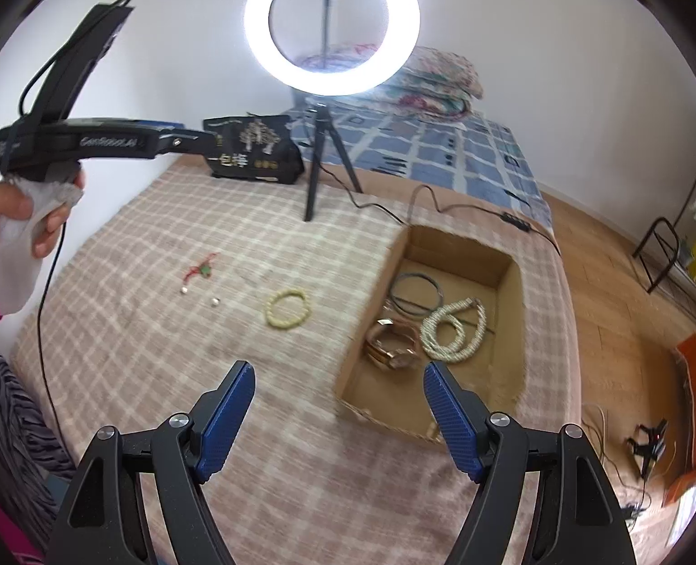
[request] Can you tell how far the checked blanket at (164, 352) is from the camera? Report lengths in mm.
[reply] 291 mm
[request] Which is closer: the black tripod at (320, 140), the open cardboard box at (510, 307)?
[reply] the open cardboard box
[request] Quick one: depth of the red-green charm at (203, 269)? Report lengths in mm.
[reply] 383 mm
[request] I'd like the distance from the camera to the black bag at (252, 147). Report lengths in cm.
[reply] 50.5 cm
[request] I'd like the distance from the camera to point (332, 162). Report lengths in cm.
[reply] 65.0 cm
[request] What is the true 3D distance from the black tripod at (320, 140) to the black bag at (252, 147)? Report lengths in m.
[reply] 0.182 m
